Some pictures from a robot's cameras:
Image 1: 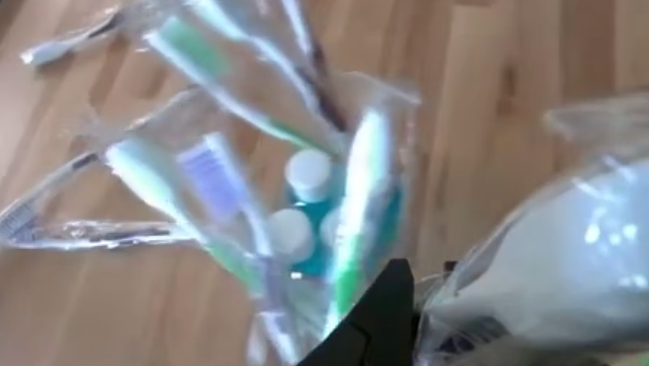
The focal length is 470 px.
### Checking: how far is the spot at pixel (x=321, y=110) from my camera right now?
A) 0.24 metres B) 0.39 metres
A

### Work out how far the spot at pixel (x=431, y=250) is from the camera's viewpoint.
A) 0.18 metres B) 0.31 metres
B

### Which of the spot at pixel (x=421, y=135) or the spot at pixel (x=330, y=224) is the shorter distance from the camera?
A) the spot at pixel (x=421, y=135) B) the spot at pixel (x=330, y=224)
B

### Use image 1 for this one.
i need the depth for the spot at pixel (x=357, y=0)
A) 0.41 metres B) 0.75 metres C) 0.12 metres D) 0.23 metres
A

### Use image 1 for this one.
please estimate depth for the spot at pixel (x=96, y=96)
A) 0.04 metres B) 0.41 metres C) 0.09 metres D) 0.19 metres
B

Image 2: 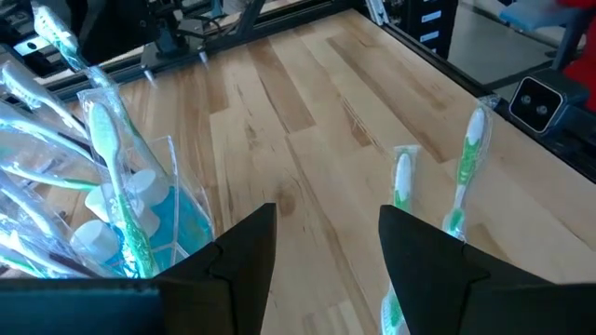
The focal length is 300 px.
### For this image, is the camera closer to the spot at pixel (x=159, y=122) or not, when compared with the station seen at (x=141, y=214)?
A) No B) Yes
A

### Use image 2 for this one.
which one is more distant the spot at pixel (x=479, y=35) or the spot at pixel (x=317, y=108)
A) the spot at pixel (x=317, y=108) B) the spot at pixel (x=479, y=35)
B

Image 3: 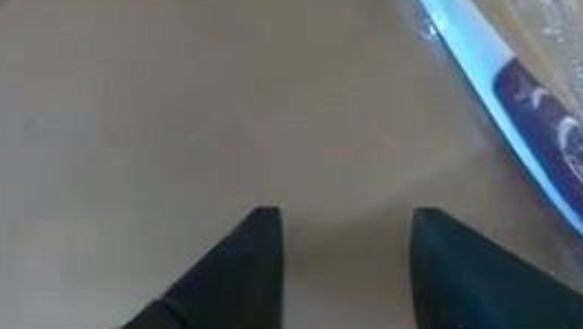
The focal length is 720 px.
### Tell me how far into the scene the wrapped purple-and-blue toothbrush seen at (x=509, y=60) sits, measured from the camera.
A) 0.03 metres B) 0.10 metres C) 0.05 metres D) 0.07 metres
B

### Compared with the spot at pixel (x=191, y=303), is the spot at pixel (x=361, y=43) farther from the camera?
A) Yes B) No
A

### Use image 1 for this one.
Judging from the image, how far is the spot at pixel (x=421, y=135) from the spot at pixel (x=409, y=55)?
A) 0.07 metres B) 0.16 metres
A

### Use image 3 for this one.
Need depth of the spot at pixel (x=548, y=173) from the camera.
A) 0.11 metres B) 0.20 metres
A

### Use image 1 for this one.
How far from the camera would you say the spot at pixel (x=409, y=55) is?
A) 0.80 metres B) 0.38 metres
B

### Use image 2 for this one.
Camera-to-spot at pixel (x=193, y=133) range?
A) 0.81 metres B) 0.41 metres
B

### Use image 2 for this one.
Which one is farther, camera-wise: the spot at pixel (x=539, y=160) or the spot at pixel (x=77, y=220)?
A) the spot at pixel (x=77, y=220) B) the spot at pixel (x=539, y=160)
A

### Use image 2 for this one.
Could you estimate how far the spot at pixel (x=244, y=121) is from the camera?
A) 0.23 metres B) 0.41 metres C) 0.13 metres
B

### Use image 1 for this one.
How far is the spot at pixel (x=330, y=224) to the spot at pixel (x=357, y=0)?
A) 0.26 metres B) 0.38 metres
A

